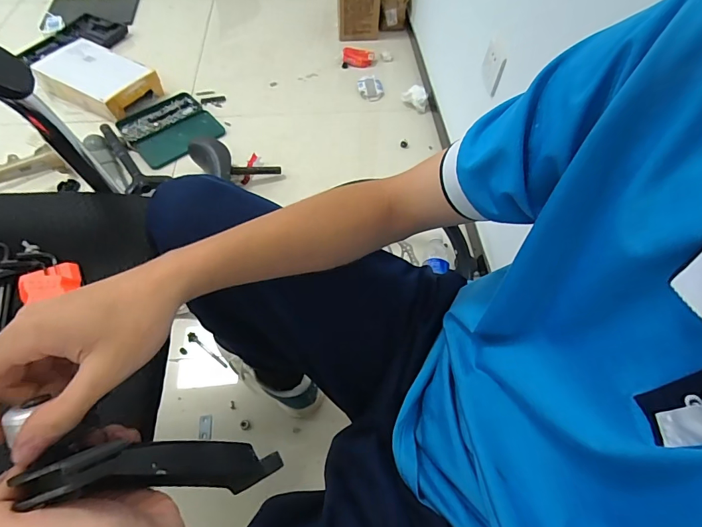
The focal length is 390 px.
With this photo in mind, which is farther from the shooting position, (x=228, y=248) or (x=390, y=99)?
(x=390, y=99)

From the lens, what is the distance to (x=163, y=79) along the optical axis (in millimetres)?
1669

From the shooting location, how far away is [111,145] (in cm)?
112.1

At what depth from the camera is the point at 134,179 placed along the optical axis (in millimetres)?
1024

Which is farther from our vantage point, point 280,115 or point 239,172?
point 280,115

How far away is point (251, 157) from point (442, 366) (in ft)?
3.042

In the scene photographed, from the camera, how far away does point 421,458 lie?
0.386m

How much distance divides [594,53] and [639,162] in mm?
77

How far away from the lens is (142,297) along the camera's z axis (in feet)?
0.839

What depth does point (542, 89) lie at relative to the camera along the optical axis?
0.269 metres

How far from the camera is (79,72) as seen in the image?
1.314 meters

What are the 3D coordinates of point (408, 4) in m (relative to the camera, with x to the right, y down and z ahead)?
(0.213, -0.961, 1.446)

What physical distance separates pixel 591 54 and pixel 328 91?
1.199 metres

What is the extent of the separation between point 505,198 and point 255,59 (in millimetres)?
1393

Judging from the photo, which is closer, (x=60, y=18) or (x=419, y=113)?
(x=419, y=113)

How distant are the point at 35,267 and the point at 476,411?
47.0 centimetres

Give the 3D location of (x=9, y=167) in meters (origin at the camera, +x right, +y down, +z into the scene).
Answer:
(-0.879, -0.247, 1.003)

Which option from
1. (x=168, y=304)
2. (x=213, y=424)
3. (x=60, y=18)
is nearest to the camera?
(x=168, y=304)

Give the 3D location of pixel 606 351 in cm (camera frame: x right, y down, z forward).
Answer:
(17.7, 6.1, 27.0)

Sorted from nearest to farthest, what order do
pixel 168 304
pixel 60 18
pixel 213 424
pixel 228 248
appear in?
pixel 168 304 < pixel 228 248 < pixel 213 424 < pixel 60 18

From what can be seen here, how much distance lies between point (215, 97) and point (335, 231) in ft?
3.807

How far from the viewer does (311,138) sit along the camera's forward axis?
1188 mm

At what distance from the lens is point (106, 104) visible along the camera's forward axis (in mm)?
1165
